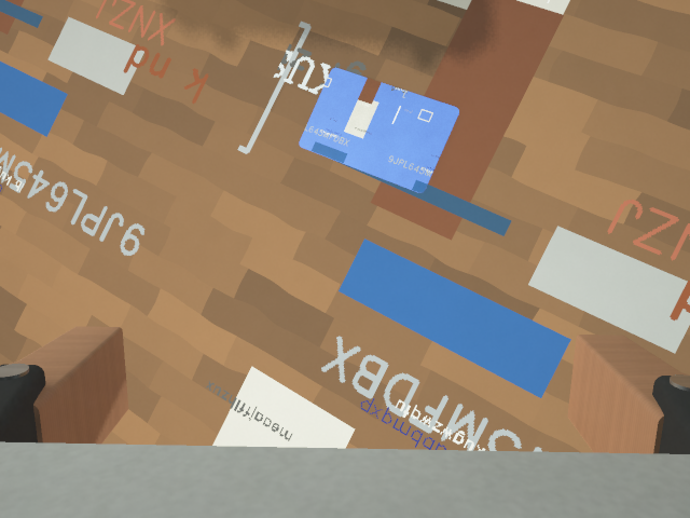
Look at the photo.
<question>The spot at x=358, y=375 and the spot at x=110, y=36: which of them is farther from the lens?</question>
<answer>The spot at x=110, y=36</answer>
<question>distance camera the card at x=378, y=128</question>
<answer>Approx. 14.0 inches</answer>
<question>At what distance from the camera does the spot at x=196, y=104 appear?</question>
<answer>Approx. 15.6 inches</answer>
